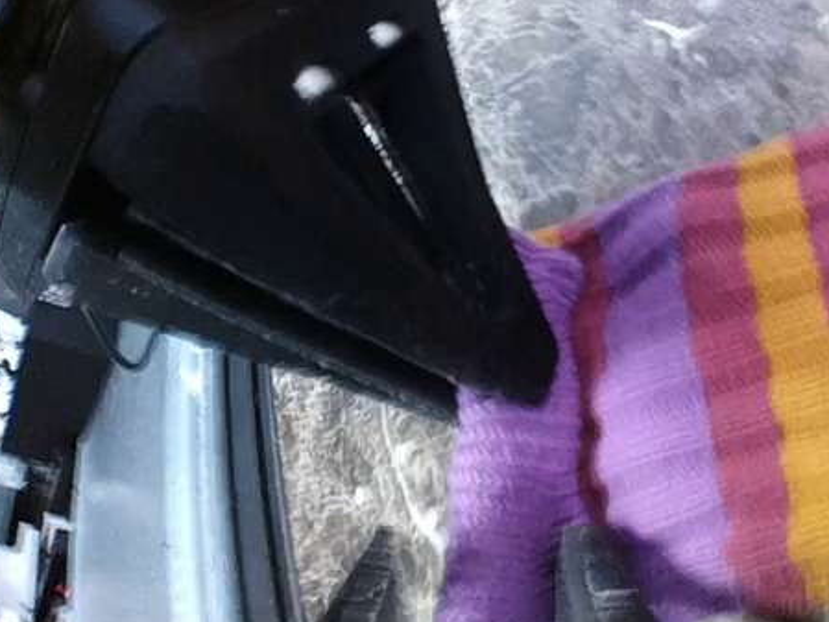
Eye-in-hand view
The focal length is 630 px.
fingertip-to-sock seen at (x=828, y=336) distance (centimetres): 6.2
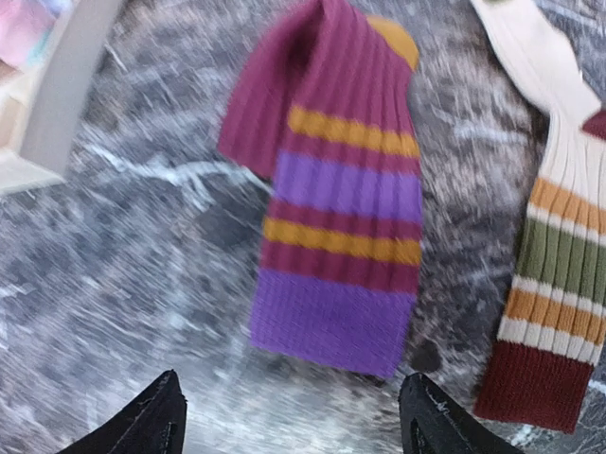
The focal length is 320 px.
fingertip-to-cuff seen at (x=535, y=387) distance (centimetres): 12.5
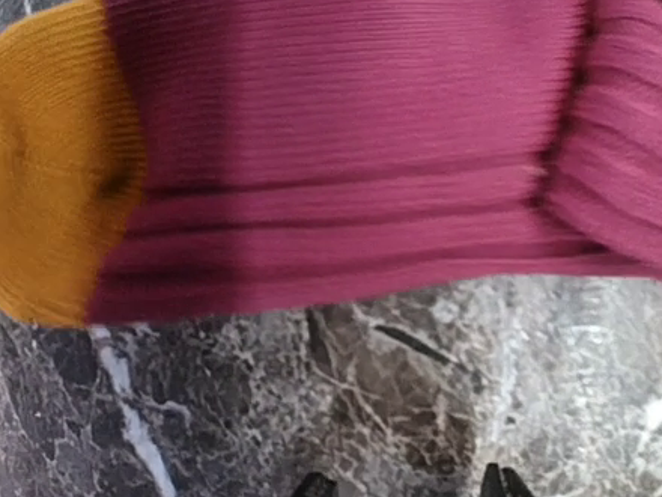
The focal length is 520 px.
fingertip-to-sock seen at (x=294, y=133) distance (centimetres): 7.4
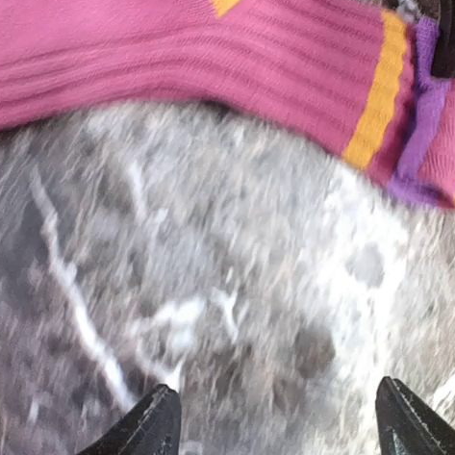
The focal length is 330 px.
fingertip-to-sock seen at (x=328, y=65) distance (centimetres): 11.1
